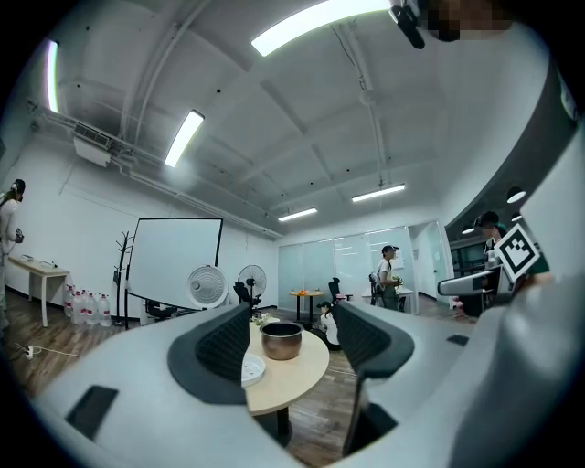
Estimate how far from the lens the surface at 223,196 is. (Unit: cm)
373.3
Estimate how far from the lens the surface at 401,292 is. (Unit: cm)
204.1
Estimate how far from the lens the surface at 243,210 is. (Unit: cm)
426.5
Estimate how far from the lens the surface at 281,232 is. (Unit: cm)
549.2
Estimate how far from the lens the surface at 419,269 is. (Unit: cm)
273.3
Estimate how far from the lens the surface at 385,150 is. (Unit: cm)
257.0
